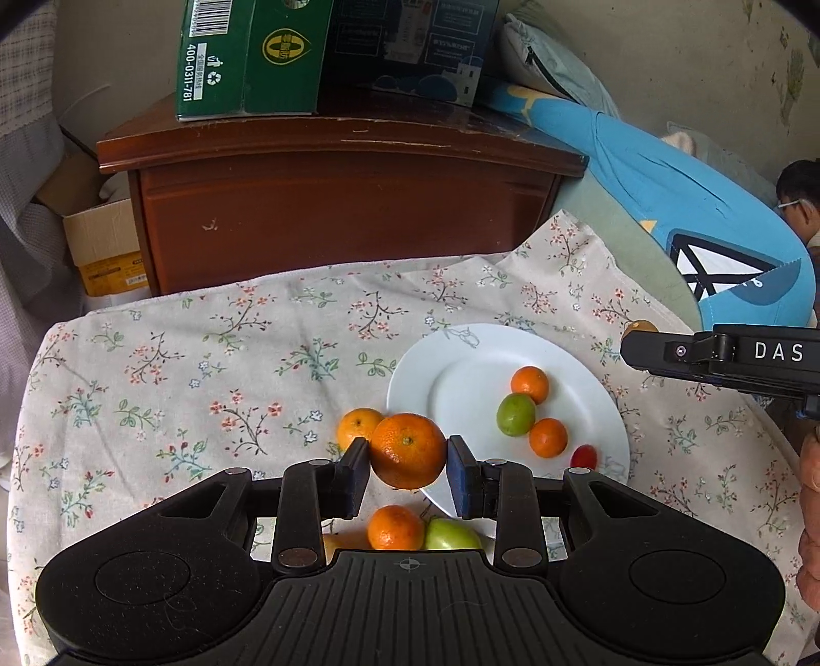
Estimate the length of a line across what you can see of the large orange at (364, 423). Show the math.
True size: about 3.2 cm
Edge pixels: (337, 435), (382, 416)
Apparent size = sqrt((382 - 337)^2 + (435 - 416)^2) = 49 px
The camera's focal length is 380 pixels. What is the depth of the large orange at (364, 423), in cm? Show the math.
Distance = focal length * true size / apparent size = 380 * 3.2 / 49 = 24.8 cm
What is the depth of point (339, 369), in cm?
30.0
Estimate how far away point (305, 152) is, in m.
0.279
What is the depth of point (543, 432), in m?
0.259
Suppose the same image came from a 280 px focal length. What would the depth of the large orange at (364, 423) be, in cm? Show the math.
Distance = focal length * true size / apparent size = 280 * 3.2 / 49 = 18.3 cm
